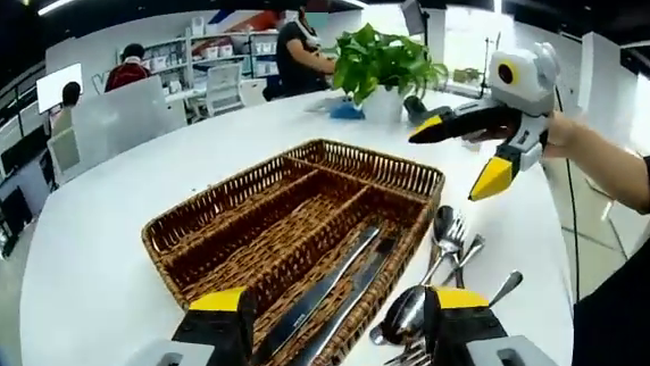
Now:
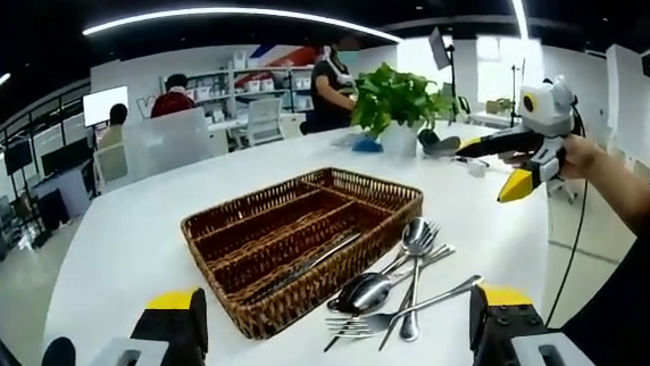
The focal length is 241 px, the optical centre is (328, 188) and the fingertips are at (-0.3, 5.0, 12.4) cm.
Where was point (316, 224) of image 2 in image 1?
[331, 223]
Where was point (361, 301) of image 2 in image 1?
[407, 322]
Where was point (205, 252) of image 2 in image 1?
[180, 274]
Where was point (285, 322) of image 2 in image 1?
out of view
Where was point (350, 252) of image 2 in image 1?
[396, 266]
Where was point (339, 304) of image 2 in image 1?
[383, 331]
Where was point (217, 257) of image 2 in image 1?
[198, 278]
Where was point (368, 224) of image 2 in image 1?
[388, 214]
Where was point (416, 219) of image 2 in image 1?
[444, 208]
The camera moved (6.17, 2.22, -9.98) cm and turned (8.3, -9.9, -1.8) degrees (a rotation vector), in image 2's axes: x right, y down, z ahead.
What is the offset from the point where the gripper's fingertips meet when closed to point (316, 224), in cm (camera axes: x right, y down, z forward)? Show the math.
Match in image 1: (331, 223)
Lens distortion: small
With the camera's turn undone = (331, 223) rotated by (-8.3, 9.9, 1.8) degrees = (372, 261)
Disparity in x = 372 - 316 = 56 px
Pixels from centre = 372 - 328 = 44 px
Depth = (focal length × move right - pixels from centre × move ahead) / disparity = (241 × 6.17 - 44 × (-9.98)) / 56 = (1486.97 - (-439.12)) / 56 = 1926.09 / 56 = 34.4 cm
Right of the camera = (x - centre x) × depth / focal length = (316 - 328) × 34.4 / 241 = -1.7 cm
Down from the camera = (y - centre y) × depth / focal length = (224 - 188) × 34.4 / 241 = 5.1 cm
From the fingertips = (right, down, depth) - fingertips = (-1.7, 5.1, 34.4) - (-0.3, 5.0, 12.4) = (-1.4, 0.1, 22.0) cm
Would closing now pinch that exact spot? no
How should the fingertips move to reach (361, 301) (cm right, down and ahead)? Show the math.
Match in image 1: (407, 322)
Lens distortion: too large to triangulate
Depth by eye ≈ 24.2 cm
Right of the camera ≈ 3.7 cm
Down from the camera ≈ 12.5 cm
From the fingertips = (right, down, depth) - fingertips = (3.7, 12.5, 24.2) - (-0.3, 5.0, 12.4) = (4.0, 7.5, 11.8) cm
Would closing now pinch that exact spot? no
